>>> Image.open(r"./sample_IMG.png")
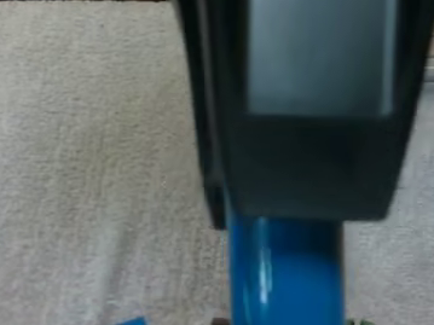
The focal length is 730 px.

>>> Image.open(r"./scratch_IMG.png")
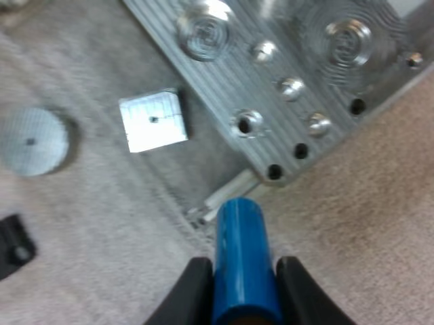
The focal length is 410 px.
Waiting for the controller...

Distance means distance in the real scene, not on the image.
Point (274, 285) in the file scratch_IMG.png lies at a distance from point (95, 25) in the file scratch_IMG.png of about 28.9 centimeters.
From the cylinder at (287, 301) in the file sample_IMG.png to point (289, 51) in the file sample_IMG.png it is 3.2 centimeters.
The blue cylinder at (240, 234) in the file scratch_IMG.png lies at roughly 12.0 centimeters from the camera.
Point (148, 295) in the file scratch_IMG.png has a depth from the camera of 33.0 centimeters.
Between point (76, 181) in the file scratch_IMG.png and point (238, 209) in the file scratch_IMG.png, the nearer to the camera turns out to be point (238, 209) in the file scratch_IMG.png.
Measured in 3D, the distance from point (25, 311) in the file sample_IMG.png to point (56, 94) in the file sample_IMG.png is 16.0 centimeters.
